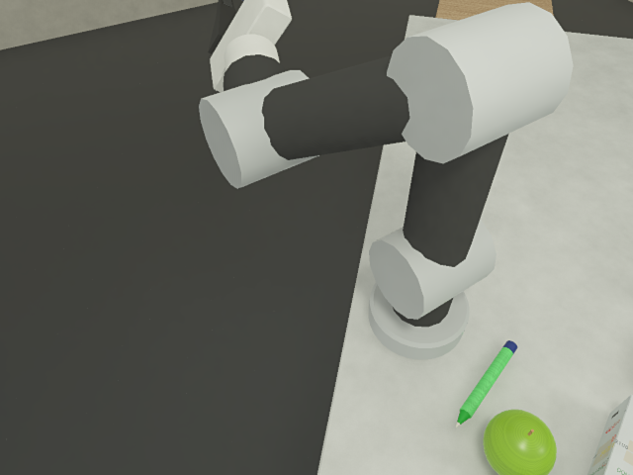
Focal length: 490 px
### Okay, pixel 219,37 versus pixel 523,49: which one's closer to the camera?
Pixel 523,49

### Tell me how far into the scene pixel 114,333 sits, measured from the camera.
1474 mm

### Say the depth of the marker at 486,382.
527 mm

